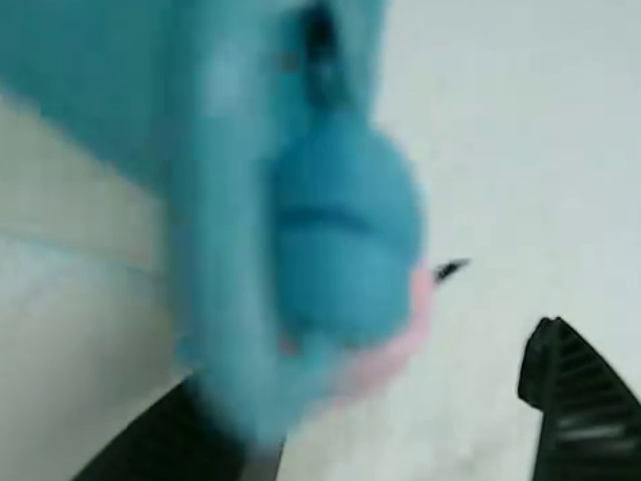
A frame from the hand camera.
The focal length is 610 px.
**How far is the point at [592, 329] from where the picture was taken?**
That's 21.1 cm.

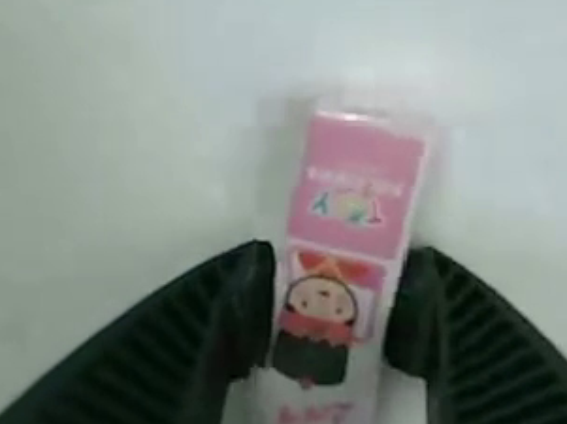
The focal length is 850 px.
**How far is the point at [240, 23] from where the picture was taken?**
That's 13.1 cm.

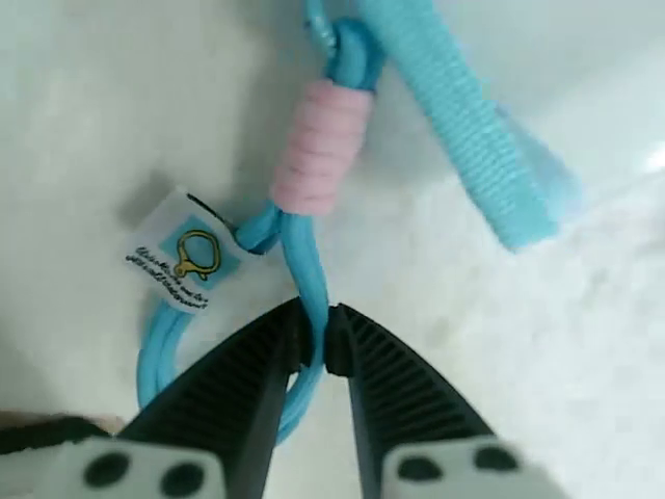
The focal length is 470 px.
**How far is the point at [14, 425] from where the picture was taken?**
That's 17.1 cm.

